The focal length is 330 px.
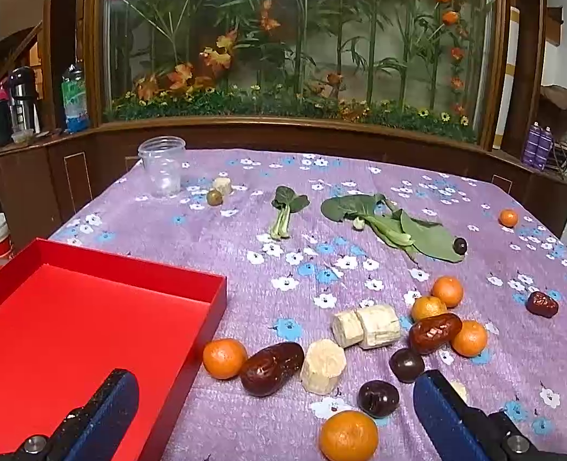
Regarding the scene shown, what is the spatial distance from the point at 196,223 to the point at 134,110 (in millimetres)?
1167

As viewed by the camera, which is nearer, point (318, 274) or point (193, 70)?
point (318, 274)

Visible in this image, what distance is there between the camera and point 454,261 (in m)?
0.391

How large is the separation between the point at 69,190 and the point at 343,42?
1.375 m

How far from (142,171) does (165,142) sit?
0.384ft

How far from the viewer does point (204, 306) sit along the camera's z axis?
0.289m

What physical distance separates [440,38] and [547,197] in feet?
2.983

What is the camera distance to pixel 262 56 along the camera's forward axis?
125.8 centimetres

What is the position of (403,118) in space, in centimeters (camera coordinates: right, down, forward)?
(52.9, -51.1, 136.5)

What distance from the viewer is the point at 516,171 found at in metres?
1.277

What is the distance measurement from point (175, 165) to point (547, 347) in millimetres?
559

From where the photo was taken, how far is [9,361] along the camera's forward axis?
193 millimetres

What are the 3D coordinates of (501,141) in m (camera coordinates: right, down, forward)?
(1.146, -0.509, 1.454)

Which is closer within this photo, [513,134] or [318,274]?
[318,274]

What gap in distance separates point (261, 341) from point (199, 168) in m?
0.461

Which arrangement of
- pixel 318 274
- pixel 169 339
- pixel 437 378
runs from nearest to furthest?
pixel 437 378 < pixel 169 339 < pixel 318 274

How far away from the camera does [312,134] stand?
4.387 feet

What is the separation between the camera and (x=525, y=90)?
4.056ft

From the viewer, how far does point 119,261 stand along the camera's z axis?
295mm

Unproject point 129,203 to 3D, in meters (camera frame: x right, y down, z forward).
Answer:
(-0.247, -0.050, 0.498)

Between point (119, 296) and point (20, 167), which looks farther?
point (20, 167)

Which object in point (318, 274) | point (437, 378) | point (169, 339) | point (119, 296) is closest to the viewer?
point (437, 378)

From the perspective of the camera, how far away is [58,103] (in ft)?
3.988
